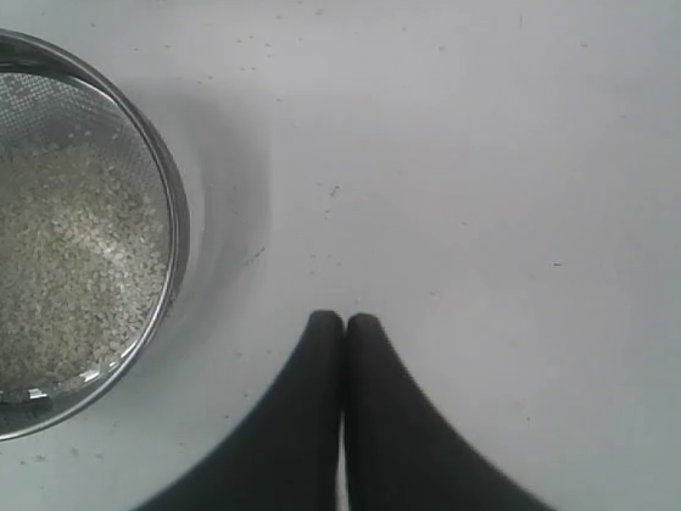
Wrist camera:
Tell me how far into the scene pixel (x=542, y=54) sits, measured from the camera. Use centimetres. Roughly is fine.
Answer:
That's 39 cm.
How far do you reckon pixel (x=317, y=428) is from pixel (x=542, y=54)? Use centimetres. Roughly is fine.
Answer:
I'd say 37 cm.
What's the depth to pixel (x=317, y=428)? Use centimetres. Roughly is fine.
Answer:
Depth: 8 cm.
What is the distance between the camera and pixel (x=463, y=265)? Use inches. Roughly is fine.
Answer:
15 in or so.
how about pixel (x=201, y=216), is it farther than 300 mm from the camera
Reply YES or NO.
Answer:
YES
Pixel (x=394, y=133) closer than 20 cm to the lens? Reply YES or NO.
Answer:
NO
